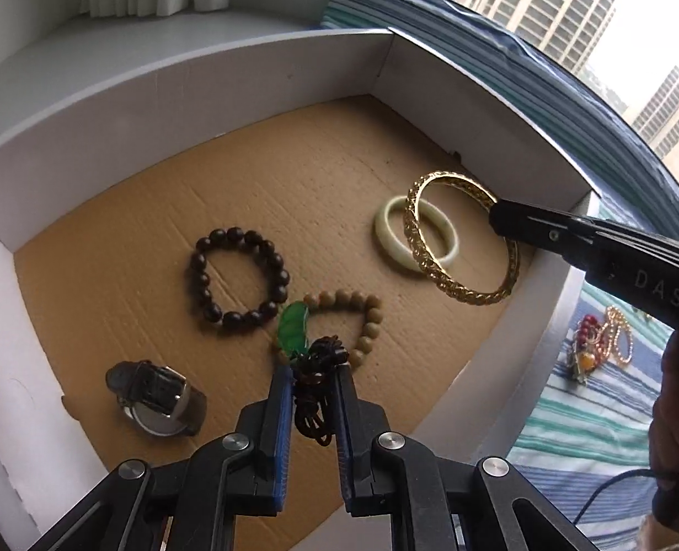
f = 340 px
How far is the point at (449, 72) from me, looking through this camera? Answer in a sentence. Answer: It's about 32.6 cm away.
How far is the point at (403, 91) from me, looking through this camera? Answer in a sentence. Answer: It's about 38.1 cm away.
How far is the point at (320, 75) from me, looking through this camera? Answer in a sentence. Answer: It's about 32.7 cm away.
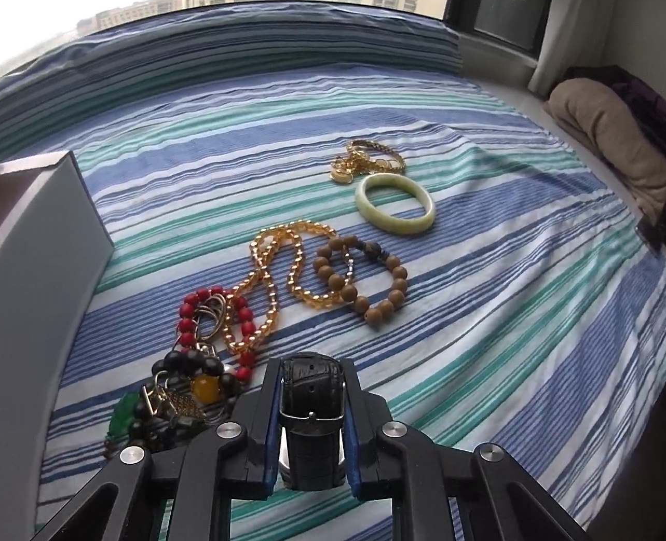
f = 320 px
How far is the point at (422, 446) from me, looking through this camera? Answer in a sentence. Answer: It's about 7.2 cm away.
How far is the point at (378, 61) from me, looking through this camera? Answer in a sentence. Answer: It's about 59.9 cm away.
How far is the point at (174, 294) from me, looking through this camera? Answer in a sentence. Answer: It's about 21.1 cm away.
